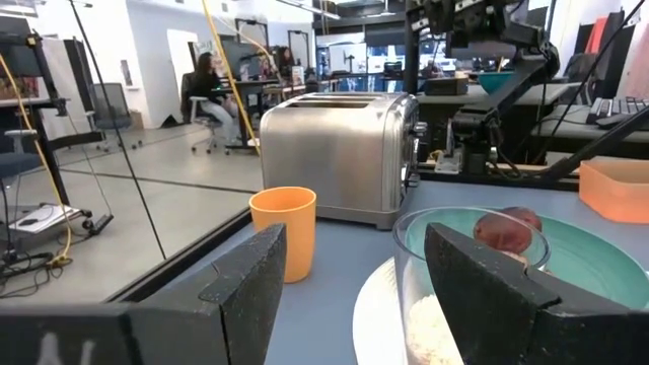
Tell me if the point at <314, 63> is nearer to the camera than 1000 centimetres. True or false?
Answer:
True.
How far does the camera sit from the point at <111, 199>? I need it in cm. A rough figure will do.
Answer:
The distance from the camera to the point at <111, 199> is 321 centimetres.
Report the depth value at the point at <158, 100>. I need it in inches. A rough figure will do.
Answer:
Looking through the camera, the point at <158, 100> is about 231 inches away.
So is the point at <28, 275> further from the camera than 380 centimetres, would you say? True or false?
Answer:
False.
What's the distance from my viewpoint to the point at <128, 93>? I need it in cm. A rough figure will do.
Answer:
The point at <128, 93> sits 566 centimetres from the camera.
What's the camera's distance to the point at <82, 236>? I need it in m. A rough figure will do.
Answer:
From where the picture was taken, the point at <82, 236> is about 2.46 metres away.
